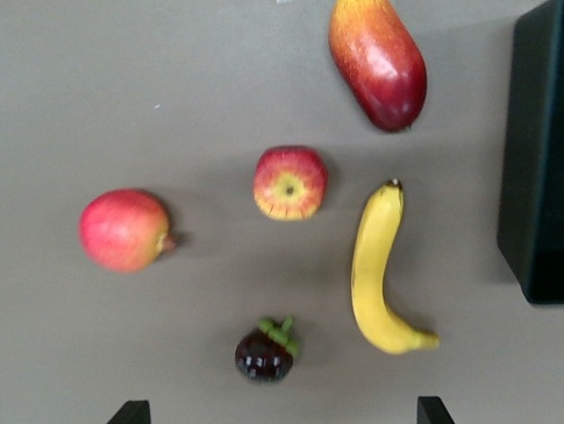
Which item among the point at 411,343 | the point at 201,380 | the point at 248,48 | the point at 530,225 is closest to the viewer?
the point at 530,225

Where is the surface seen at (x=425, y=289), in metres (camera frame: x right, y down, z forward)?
(0.153, 0.083, 0.468)

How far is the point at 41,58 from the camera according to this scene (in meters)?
0.442

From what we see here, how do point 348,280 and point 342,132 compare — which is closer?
point 342,132

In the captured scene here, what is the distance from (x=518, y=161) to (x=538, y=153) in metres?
0.051

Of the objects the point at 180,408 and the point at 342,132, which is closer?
the point at 342,132

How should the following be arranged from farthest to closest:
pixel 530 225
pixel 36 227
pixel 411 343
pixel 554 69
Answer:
1. pixel 36 227
2. pixel 411 343
3. pixel 530 225
4. pixel 554 69

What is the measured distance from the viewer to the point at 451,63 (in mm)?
403

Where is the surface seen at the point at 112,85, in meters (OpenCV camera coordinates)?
(-0.159, -0.118, 0.441)

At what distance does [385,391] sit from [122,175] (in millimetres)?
377

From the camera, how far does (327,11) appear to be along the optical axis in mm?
401

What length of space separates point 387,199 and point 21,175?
36.9 cm

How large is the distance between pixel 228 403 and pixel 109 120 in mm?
347

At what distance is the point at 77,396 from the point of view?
0.560 m

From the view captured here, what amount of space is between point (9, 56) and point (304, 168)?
297 millimetres

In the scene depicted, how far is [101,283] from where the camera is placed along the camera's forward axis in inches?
19.96

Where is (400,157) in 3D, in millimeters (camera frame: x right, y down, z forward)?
(115, -52, 431)

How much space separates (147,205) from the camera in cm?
43.4

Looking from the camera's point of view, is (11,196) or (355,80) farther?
(11,196)

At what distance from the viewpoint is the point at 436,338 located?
46.8 cm

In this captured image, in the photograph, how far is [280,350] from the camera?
462 mm

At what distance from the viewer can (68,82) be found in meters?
0.445

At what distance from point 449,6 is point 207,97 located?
231 mm
